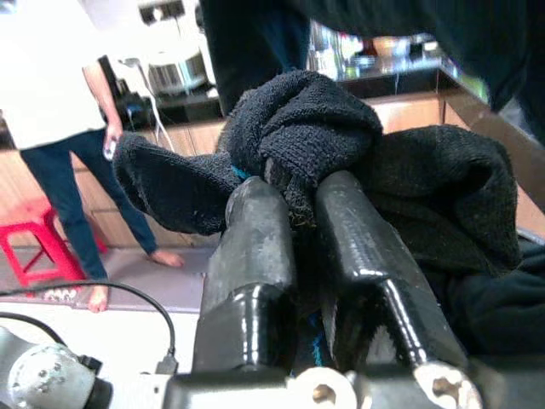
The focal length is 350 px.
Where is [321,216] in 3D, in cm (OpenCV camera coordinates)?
(1.0, 0.3, 7.3)

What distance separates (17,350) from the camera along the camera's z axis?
0.269 m

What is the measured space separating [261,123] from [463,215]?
61 millimetres

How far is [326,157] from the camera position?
0.083 m

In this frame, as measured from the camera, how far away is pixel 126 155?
0.097 m

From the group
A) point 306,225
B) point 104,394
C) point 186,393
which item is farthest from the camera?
point 104,394

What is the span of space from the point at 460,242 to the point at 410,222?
0.015m

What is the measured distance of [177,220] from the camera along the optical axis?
0.352 feet

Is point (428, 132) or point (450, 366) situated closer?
point (450, 366)

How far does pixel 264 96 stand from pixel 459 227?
0.221 feet

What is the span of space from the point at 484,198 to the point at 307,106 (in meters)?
0.052

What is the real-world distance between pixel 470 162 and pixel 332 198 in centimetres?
4.2

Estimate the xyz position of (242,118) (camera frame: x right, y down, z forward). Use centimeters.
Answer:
(-0.9, -2.4, 10.0)

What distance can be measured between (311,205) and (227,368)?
3.9 cm

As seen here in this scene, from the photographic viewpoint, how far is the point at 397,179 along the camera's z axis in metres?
0.096

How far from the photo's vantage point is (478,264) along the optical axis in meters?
0.102

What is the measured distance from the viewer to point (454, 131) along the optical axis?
9.6 centimetres

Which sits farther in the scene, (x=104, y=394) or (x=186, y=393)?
(x=104, y=394)

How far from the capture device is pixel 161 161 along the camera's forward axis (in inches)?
3.89

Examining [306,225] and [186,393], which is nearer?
[186,393]

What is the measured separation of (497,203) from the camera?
89 mm

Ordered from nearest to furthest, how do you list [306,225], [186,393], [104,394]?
[186,393], [306,225], [104,394]

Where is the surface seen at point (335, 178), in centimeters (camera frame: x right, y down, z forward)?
(1.5, -0.5, 8.1)
